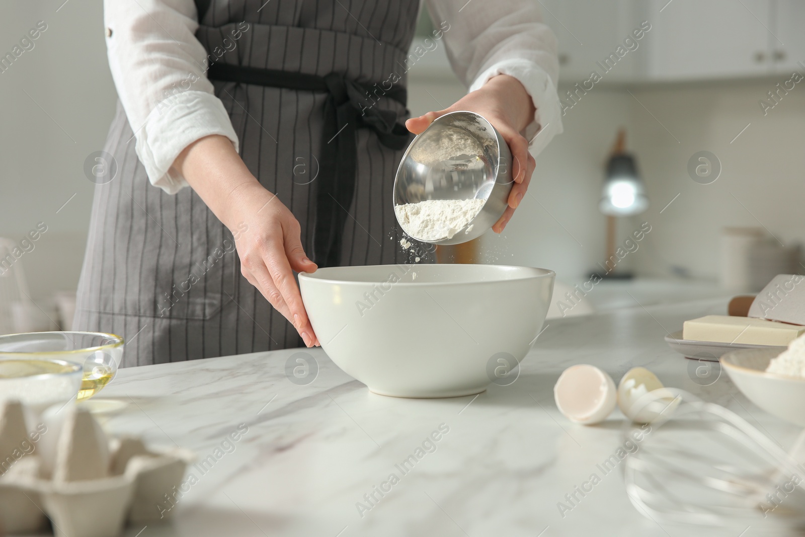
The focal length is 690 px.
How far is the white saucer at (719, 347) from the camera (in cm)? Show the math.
Endpoints: (680, 330), (777, 347)
Physical size: about 9.3 cm
Size in pixels = sqrt((777 - 680)^2 + (347 - 330)^2) = 98 px
Depth = focal length * physical size / size in pixels = 690 * 9.3 / 98 = 65.5 cm
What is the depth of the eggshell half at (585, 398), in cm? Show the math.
Endpoints: (553, 393), (616, 393)
Physical size: about 4.5 cm
Size in pixels = 616 - 553 = 63 px
Depth = focal length * physical size / size in pixels = 690 * 4.5 / 63 = 49.3 cm
